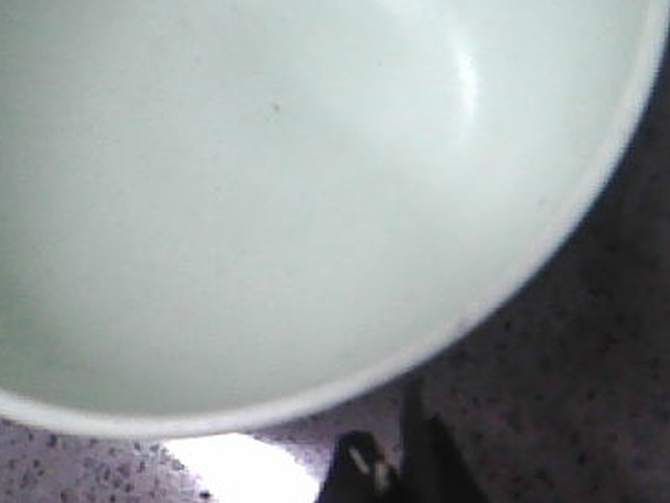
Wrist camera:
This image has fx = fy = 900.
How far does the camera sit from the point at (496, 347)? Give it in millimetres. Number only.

156

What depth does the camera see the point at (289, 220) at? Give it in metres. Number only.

0.167

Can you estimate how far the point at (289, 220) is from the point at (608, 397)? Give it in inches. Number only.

2.5

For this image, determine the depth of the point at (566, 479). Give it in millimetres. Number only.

148

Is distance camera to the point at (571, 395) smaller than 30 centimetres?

Yes.

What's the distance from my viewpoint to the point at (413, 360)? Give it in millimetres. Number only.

101

